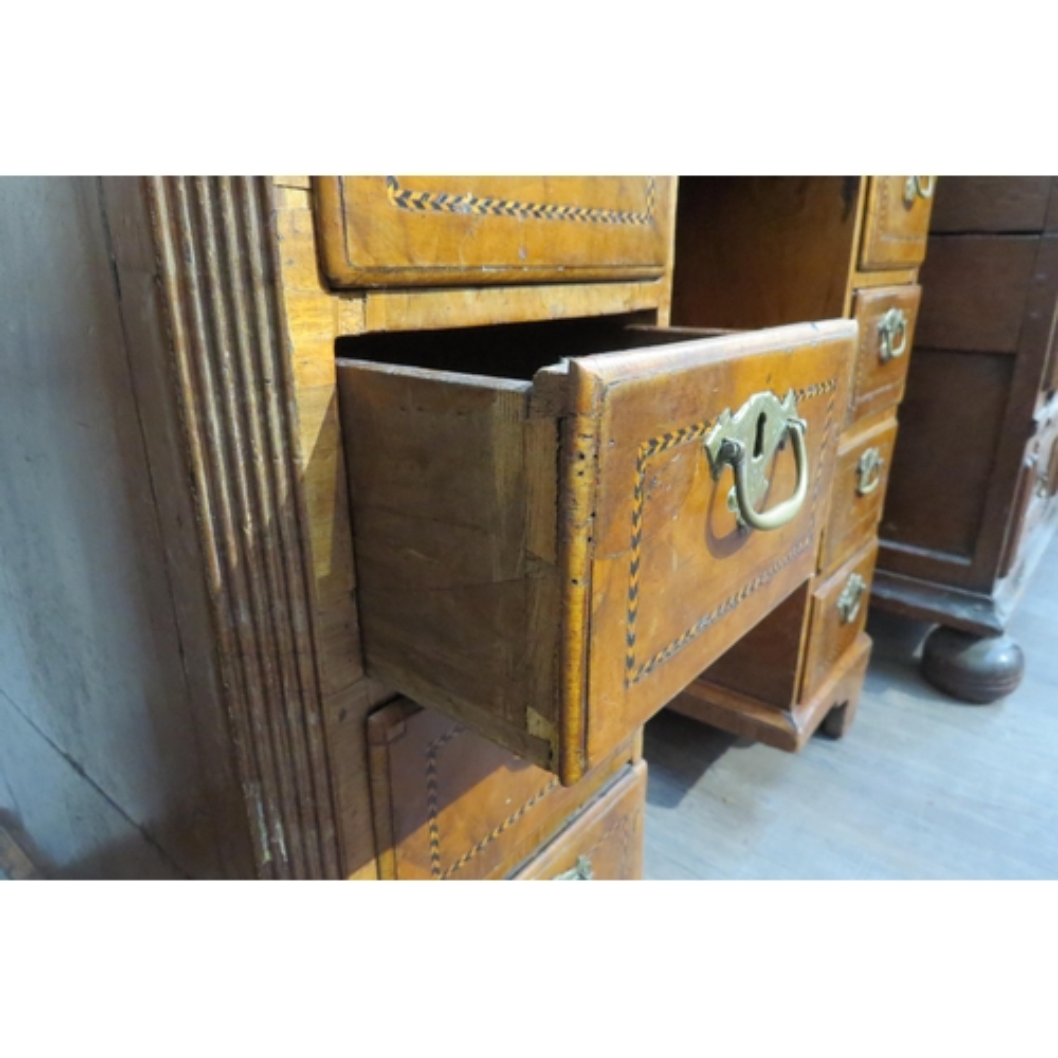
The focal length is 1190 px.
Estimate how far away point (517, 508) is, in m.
0.555
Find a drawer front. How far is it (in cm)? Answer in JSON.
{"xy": [491, 227], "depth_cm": 64.9}
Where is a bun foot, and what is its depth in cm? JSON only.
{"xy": [972, 665], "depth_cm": 152.5}
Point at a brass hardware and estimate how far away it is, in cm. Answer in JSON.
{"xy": [756, 455], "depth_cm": 64.3}
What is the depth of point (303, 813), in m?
0.694
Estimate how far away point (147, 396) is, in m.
0.626
